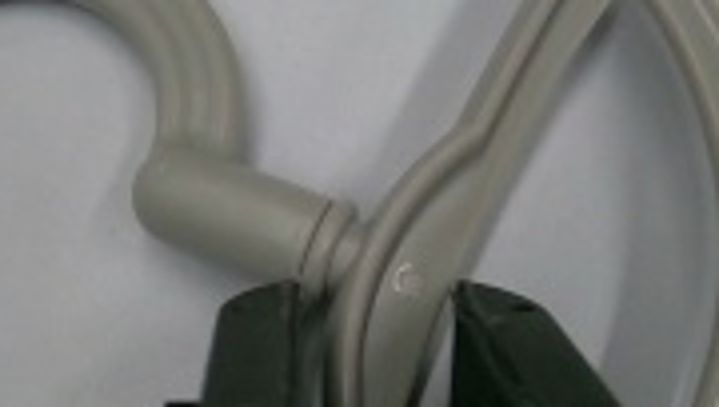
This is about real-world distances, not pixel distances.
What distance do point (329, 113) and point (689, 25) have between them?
4.6cm

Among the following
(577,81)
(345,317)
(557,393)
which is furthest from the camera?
(577,81)

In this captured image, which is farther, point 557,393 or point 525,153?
point 525,153

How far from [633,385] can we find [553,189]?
0.028 meters

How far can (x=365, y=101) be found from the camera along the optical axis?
0.123 metres

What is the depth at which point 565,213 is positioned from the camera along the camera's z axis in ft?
0.387

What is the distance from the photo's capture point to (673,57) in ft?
0.359

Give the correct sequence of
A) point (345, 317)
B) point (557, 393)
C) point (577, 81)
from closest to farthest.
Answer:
point (557, 393)
point (345, 317)
point (577, 81)

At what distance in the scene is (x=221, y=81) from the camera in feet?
0.367

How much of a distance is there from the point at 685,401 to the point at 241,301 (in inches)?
2.11

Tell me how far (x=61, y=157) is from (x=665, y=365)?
3.27 inches

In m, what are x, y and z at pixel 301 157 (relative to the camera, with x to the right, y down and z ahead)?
(-0.008, -0.006, 0.120)

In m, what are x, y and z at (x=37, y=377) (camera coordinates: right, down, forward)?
(-0.042, 0.022, 0.108)

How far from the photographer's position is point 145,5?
12.0 centimetres

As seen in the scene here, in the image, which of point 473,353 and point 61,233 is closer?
point 473,353

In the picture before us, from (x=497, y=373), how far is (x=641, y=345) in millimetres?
39

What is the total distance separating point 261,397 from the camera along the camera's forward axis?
0.230 ft

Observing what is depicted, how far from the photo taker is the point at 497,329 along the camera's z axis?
0.273 feet

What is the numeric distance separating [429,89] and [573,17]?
22mm

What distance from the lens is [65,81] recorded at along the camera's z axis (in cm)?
12.1

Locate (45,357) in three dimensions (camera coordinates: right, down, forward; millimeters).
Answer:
(-41, 20, 108)

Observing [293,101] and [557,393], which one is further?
[293,101]

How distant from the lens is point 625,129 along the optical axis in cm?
11.7
